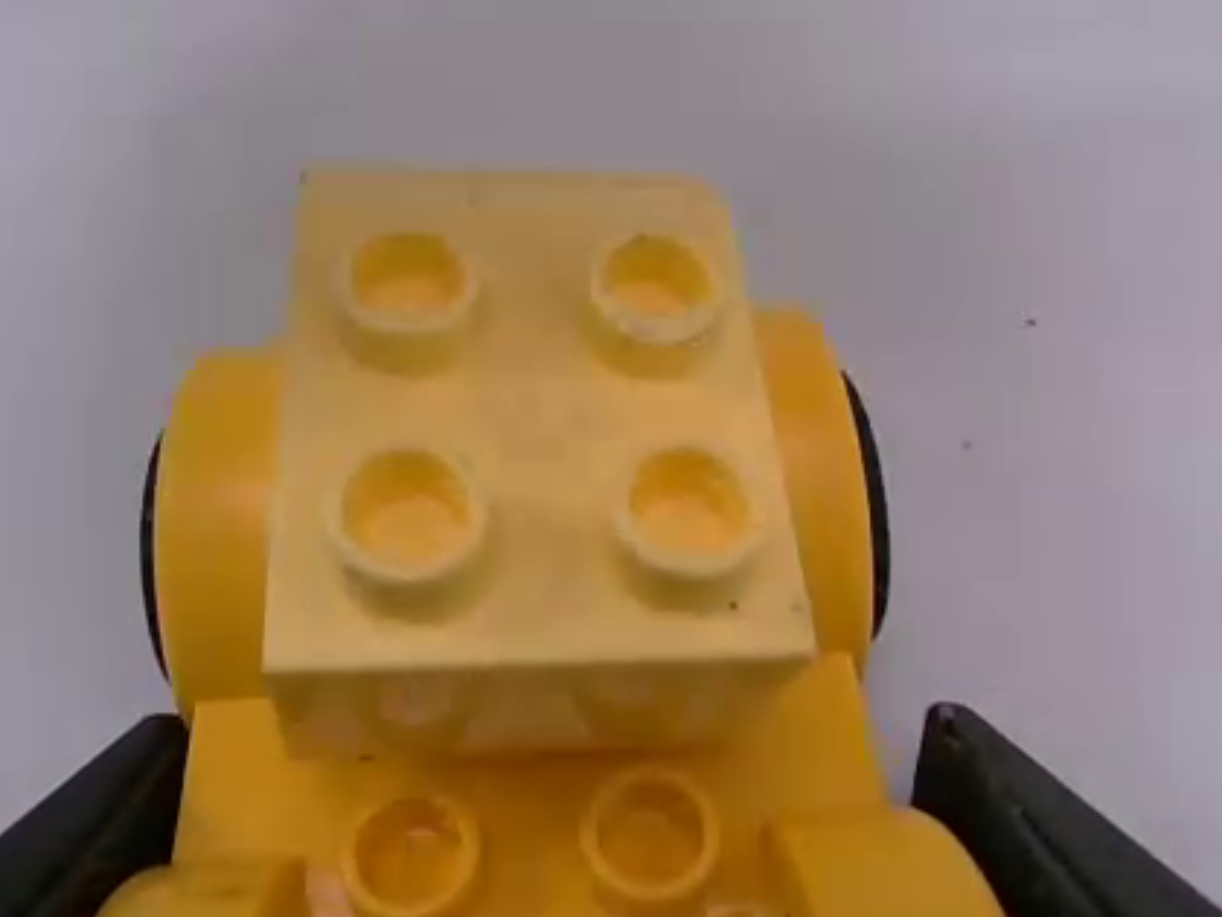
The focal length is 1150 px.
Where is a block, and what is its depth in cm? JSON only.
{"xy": [533, 537], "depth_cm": 7.2}
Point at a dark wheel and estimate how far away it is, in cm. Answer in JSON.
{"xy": [146, 528], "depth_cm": 9.6}
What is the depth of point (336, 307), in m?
0.079
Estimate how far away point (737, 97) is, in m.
0.176
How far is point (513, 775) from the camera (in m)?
0.081
